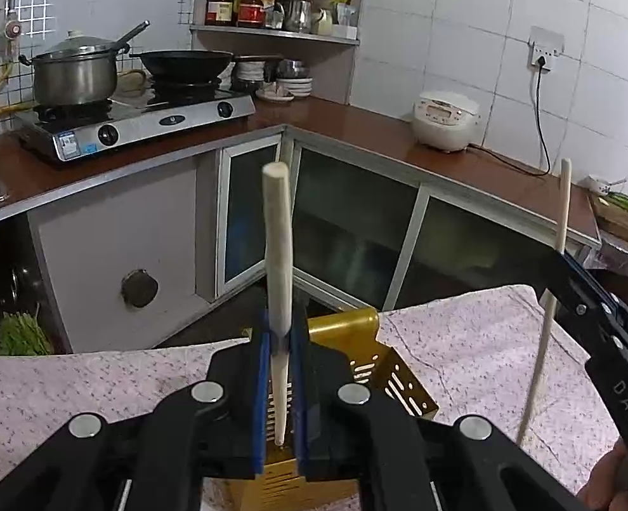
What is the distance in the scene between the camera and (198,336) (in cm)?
136.3

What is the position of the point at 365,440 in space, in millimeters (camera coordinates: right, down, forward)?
(11, 37, 72)

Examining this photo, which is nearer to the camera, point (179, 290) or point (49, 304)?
point (49, 304)

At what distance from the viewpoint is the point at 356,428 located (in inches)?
3.02

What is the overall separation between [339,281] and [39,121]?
1.169 metres

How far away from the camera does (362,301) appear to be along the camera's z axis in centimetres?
148.3

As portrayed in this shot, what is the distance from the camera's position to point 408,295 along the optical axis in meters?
1.335

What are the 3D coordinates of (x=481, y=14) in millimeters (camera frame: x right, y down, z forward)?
(702, -940, 1260)

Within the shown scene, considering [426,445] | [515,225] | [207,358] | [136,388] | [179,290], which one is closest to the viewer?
[426,445]

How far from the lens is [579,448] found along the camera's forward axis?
0.370 meters

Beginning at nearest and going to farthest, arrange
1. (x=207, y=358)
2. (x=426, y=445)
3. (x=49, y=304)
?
(x=426, y=445) → (x=207, y=358) → (x=49, y=304)

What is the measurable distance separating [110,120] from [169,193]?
0.305 metres

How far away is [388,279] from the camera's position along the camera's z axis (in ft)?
4.479

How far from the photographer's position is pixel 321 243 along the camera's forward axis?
4.926ft

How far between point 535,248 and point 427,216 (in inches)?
14.12

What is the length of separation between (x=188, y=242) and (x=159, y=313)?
27.0cm

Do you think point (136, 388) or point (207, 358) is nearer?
point (136, 388)

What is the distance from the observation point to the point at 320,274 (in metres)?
1.558

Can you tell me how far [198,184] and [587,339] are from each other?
1167 mm

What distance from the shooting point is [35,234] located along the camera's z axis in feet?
2.280

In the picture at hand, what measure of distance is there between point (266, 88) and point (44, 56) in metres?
1.024

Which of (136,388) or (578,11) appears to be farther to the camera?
(578,11)

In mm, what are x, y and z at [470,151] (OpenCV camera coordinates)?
(621, -394, 1417)
